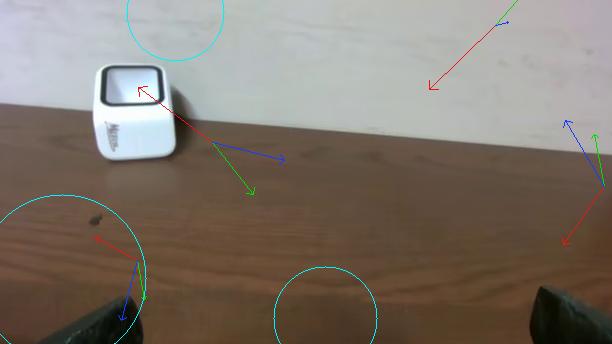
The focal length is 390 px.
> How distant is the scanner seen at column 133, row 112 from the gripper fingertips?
The distance from the fingertips to the scanner seen at column 133, row 112 is 0.435 metres.
